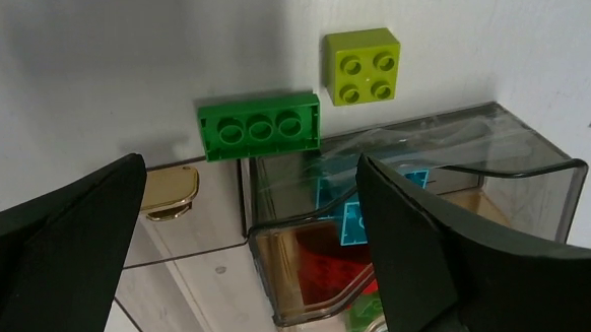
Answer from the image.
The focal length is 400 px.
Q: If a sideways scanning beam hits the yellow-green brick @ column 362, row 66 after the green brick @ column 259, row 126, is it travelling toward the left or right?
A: Right.
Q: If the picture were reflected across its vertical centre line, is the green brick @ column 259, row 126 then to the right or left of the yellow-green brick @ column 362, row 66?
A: Right.
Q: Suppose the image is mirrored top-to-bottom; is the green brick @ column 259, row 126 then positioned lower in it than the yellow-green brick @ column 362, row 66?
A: No.
